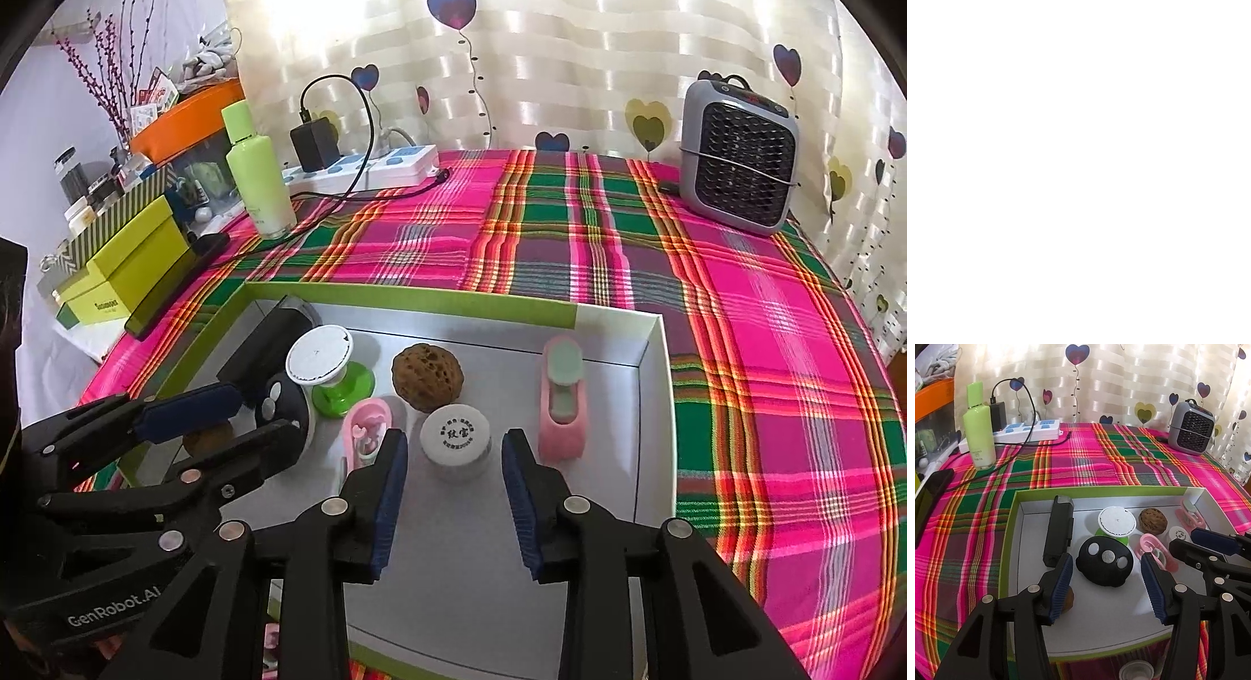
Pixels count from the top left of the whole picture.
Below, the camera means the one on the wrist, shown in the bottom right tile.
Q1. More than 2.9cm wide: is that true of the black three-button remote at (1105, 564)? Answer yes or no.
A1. yes

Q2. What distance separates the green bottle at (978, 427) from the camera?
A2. It's roughly 16.6cm from the lens.

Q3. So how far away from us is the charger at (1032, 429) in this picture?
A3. 28.1cm, roughly.

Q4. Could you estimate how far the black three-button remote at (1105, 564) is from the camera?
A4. Maybe 12.6cm.

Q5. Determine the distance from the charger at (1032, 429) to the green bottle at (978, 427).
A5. My estimate is 12.9cm.

